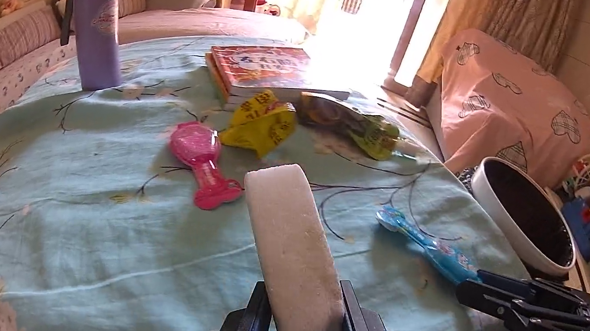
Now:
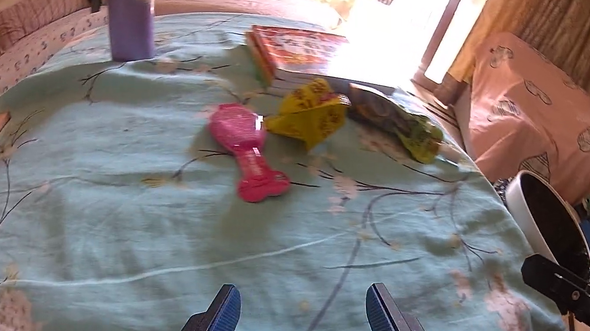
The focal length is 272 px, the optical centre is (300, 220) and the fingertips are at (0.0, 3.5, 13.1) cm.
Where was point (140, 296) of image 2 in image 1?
[109, 299]
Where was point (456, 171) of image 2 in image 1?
[414, 164]
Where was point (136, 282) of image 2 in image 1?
[106, 287]
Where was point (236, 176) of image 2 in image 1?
[193, 187]
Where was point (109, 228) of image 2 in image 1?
[82, 242]
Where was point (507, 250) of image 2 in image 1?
[473, 235]
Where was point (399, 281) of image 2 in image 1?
[353, 272]
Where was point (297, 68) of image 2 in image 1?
[251, 83]
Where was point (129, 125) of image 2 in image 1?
[98, 149]
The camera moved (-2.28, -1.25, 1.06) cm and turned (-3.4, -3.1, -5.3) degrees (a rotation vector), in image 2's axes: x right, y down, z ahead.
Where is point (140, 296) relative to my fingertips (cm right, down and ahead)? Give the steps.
Same point in image 1: (109, 299)
Lens distortion: large, but it mostly cancels out here
Corrected for the turn = (109, 299) rotated by (3.4, 3.1, 5.3) degrees = (127, 263)
Parallax in y = 263 - 296 = -33 px
Pixels from centre = 263 - 220 = 43 px
Depth = (focal length * move down - pixels from centre * move ahead) / parallax = (272 * (-1.25) - 43 * 1.06) / (-33) = (-340 - 45.58) / (-33) = -385.58 / (-33) = 11.7 cm
Right of the camera ~ -8.1 cm
Down from the camera ~ 3.9 cm
Offset = (right, down, depth) - fingertips = (-8.1, 3.9, 11.7) - (0.0, 3.5, 13.1) = (-8.1, 0.4, -1.4) cm
Between the fingers? no
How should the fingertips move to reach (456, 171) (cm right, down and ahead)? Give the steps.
Same point in image 1: (414, 164)
Lens distortion: too large to triangulate
Depth ~ 25.7 cm
Right of the camera ~ 16.9 cm
Down from the camera ~ -5.3 cm
Offset = (right, down, depth) - fingertips = (16.9, -5.3, 25.7) - (0.0, 3.5, 13.1) = (16.9, -8.8, 12.6) cm
Between the fingers? no
